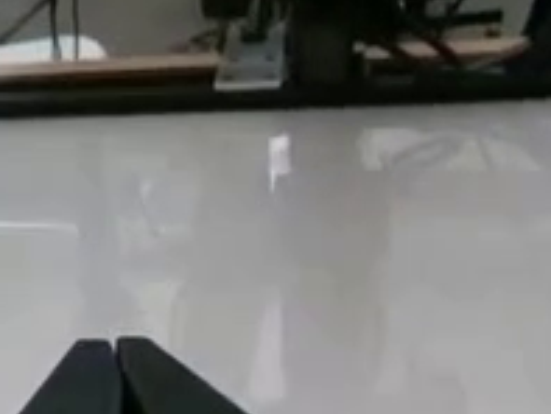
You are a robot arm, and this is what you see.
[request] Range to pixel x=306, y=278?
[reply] It's roughly 48.3 centimeters from the lens.
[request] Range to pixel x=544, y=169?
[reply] It's roughly 60.0 centimeters from the lens.
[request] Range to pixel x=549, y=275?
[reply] It's roughly 48.1 centimeters from the lens.
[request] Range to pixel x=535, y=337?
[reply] It's roughly 43.2 centimeters from the lens.
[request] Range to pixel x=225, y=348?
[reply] It's roughly 42.2 centimeters from the lens.
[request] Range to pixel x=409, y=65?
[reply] It's roughly 74.5 centimeters from the lens.
